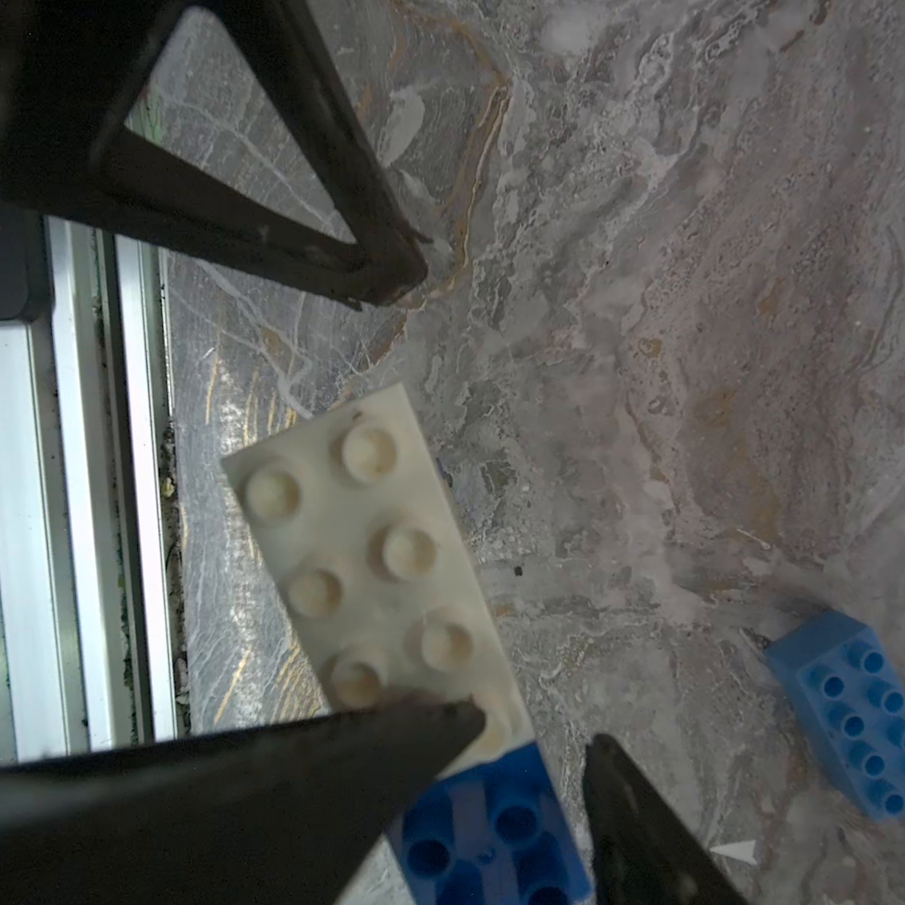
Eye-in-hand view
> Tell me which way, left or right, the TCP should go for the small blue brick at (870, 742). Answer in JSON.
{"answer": "right"}
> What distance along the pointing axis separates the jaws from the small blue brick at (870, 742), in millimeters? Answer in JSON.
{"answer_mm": 74}
